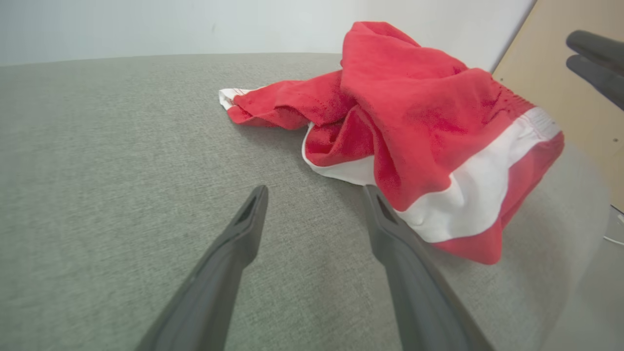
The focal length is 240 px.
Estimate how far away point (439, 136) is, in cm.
13.8
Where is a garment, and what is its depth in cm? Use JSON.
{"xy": [423, 130], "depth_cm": 13.4}
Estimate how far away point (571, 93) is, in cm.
90.1
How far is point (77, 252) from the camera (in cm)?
11.1
